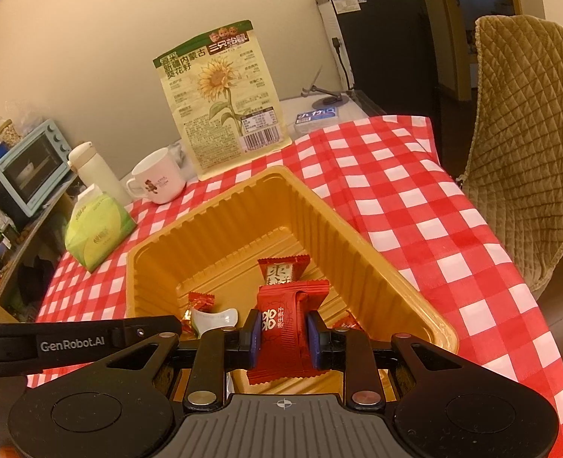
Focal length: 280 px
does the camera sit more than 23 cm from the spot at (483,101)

yep

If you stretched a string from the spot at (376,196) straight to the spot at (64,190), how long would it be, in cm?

124.5 cm

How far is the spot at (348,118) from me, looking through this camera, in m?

0.500 m

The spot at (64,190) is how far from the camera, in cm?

95.3 cm

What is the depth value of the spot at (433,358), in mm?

72 mm

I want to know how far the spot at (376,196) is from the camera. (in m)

0.332 m

